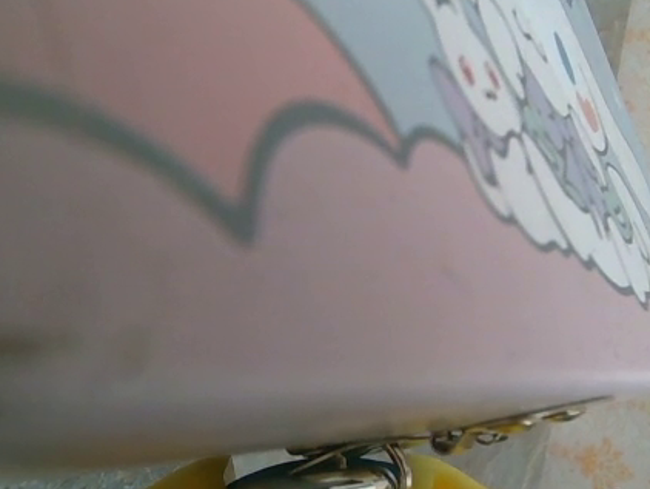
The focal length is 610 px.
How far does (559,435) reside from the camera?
2.075 ft

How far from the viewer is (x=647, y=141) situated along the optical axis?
0.596m

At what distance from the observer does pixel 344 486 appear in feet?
0.245

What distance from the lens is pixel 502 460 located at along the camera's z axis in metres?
0.458

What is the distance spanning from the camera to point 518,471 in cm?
49.4

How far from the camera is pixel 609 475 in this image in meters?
0.604

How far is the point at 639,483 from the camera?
1.931 ft

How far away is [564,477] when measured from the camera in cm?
62.9

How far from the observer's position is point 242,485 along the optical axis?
75 millimetres
